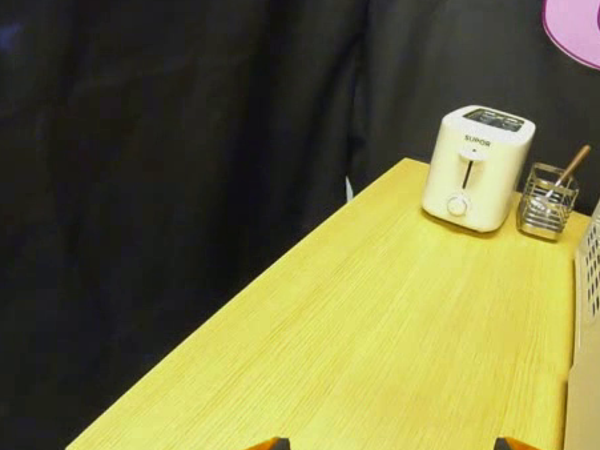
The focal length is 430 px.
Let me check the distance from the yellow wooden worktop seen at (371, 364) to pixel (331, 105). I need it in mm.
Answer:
617 mm
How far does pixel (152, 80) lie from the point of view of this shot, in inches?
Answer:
18.3 in
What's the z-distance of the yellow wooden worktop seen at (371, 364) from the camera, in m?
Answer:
0.342 m
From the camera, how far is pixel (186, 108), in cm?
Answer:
52.5 cm
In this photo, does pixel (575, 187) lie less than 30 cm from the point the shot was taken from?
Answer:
no
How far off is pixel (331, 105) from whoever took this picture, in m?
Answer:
0.810 m
